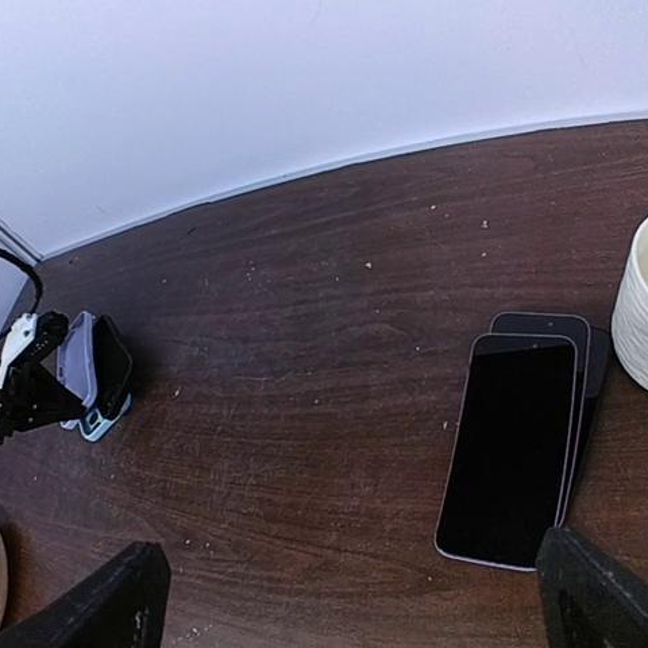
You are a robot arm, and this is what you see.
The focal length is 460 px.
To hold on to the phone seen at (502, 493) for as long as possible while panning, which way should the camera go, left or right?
Right.
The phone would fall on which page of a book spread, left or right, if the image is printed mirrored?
Left.
